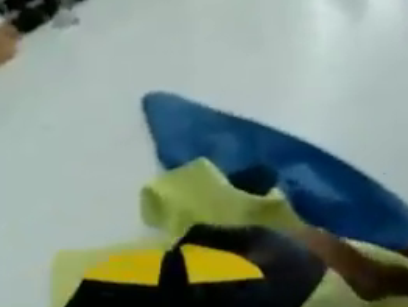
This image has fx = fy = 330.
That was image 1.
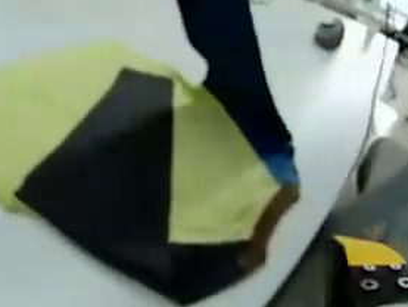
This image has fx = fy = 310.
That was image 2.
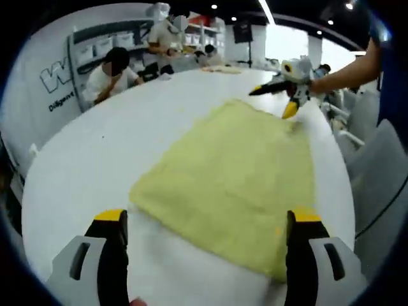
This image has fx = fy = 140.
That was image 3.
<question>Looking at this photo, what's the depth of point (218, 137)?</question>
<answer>22.3 cm</answer>
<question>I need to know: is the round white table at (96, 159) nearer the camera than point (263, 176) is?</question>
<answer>no</answer>
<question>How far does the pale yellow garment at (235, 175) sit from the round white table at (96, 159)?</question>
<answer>25.0 cm</answer>
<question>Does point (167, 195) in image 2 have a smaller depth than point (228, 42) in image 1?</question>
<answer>yes</answer>
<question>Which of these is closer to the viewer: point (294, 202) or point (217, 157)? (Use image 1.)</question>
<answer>point (294, 202)</answer>
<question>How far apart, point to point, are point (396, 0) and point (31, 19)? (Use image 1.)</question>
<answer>218.1 cm</answer>
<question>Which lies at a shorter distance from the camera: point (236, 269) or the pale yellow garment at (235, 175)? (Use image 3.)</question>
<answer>point (236, 269)</answer>
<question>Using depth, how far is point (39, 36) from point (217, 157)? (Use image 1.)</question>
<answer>88.3 cm</answer>
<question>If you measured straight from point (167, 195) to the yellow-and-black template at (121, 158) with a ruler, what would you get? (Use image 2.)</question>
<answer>6.8 cm</answer>
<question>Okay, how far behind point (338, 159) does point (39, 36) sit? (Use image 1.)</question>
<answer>62.7 cm</answer>
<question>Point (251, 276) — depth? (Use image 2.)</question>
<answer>27.0 cm</answer>
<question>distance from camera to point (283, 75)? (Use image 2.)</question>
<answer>65.3 cm</answer>
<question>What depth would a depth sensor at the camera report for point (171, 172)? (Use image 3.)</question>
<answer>16.7 cm</answer>
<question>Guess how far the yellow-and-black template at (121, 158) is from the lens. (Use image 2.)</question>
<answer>33.4 cm</answer>
